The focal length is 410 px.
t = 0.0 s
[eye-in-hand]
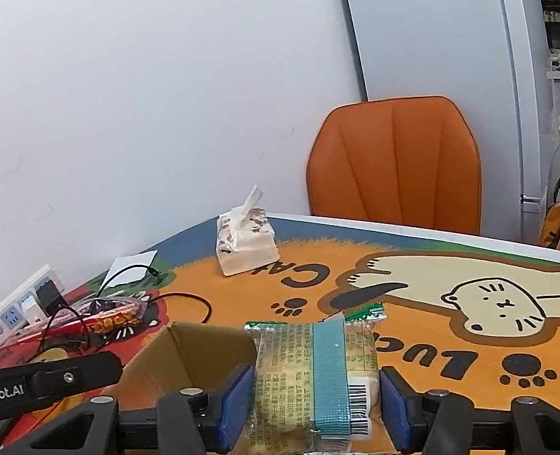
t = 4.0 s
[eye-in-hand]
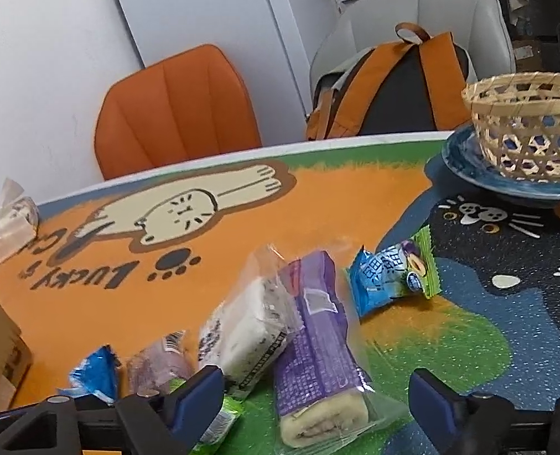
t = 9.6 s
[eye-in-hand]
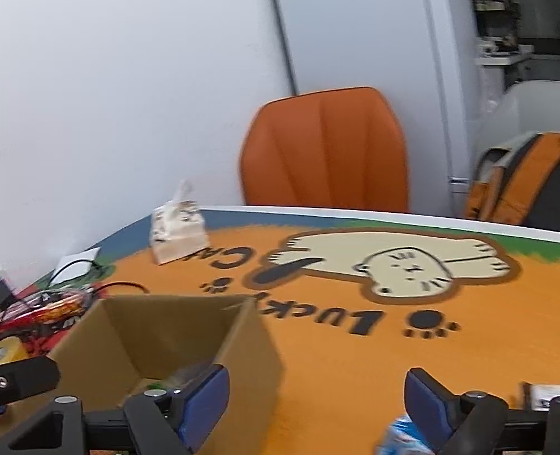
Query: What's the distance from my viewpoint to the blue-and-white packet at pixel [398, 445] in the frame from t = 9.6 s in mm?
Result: approx. 223 mm
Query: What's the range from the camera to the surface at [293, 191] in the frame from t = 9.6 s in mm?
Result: approx. 1205 mm
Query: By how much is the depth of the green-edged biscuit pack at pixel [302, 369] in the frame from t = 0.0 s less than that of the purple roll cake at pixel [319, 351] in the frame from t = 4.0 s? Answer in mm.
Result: 49 mm
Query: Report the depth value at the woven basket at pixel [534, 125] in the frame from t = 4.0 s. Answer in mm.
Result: approx. 226 mm
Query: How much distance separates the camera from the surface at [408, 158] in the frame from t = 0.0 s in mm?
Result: approx. 1081 mm
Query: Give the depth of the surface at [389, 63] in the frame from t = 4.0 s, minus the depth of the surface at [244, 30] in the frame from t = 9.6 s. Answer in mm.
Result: -429 mm
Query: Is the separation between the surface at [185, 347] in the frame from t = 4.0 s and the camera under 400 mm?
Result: yes
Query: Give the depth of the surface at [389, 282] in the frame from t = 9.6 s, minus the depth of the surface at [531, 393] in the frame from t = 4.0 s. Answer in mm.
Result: 301 mm
